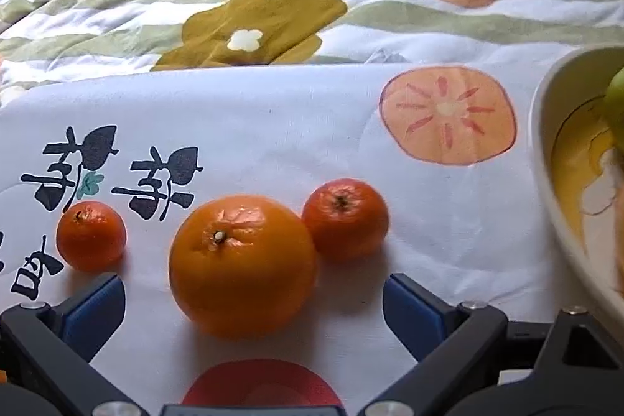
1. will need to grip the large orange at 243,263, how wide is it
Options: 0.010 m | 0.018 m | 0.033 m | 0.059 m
0.059 m
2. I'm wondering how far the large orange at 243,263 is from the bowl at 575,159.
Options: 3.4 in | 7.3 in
7.3 in
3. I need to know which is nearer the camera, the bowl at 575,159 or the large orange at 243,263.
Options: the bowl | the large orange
the large orange
